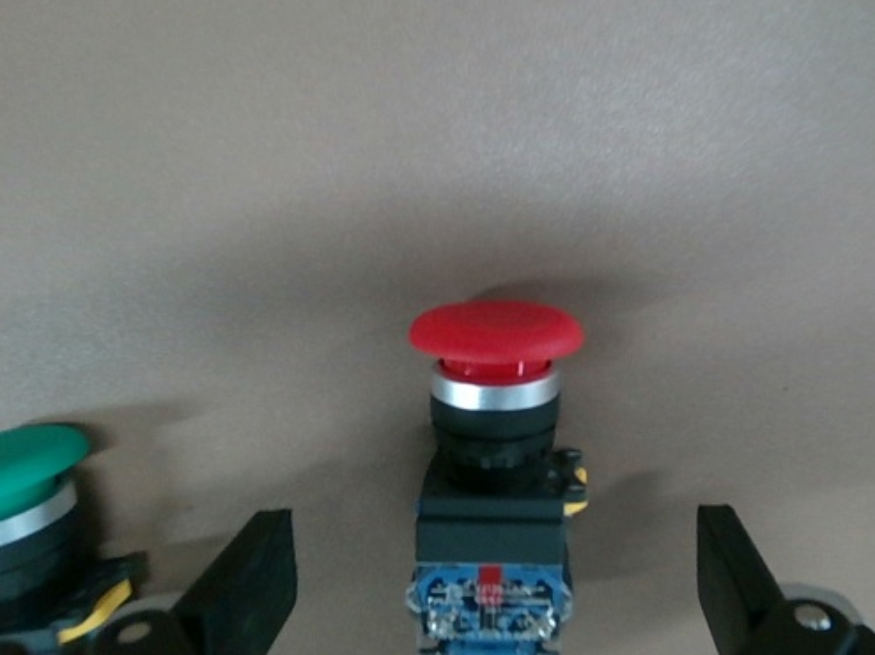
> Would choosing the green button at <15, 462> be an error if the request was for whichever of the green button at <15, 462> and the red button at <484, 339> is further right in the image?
Yes.
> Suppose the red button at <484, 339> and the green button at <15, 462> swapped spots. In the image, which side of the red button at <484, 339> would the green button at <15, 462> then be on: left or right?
Right.
